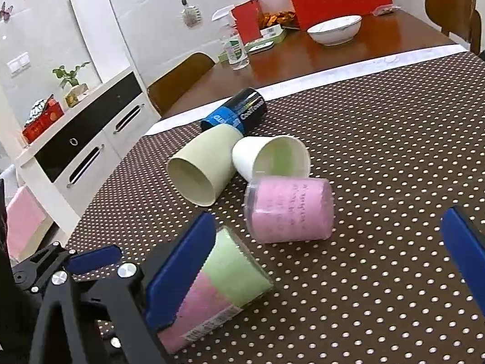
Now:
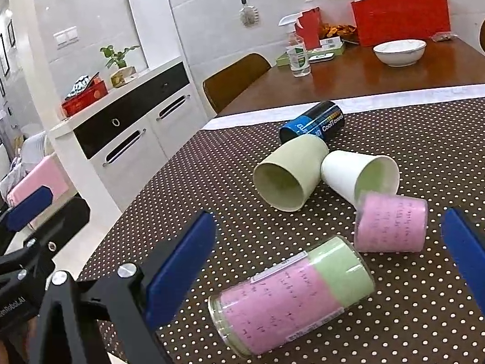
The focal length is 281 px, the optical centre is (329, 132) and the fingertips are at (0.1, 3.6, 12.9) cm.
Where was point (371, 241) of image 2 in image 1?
[267, 230]
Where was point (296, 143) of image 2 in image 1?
[205, 135]
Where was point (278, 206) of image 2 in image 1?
[197, 201]
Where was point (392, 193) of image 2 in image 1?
[303, 175]
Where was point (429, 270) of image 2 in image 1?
[340, 259]
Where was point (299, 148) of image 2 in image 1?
[208, 139]
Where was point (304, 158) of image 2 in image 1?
[212, 148]
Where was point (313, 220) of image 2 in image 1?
[228, 213]
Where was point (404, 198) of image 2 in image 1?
[304, 179]
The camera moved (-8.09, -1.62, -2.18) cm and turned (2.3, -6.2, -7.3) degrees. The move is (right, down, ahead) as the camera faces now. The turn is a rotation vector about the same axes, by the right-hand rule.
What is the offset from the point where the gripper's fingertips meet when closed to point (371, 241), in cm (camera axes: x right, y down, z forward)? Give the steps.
In image 1: (267, 230)
Lens distortion: too large to triangulate
Depth: about 25.7 cm
Right of the camera: about 4.1 cm
Down from the camera: about 10.7 cm
Offset = (right, down, depth) - fingertips = (4.1, 10.7, 25.7) - (0.1, 3.6, 12.9) = (4.0, 7.1, 12.8) cm
Is that point where the fingertips would close? no
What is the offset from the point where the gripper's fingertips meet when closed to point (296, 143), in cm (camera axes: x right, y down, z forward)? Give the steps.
In image 1: (205, 135)
Lens distortion: too large to triangulate
Depth: about 39.4 cm
Right of the camera = (x - centre x) * depth / focal length = (296 - 329) * 39.4 / 281 = -4.6 cm
Down from the camera = (y - centre y) * depth / focal length = (143 - 132) * 39.4 / 281 = 1.5 cm
Offset = (right, down, depth) - fingertips = (-4.6, 1.5, 39.4) - (0.1, 3.6, 12.9) = (-4.7, -2.1, 26.5) cm
Is that point where the fingertips would close? no
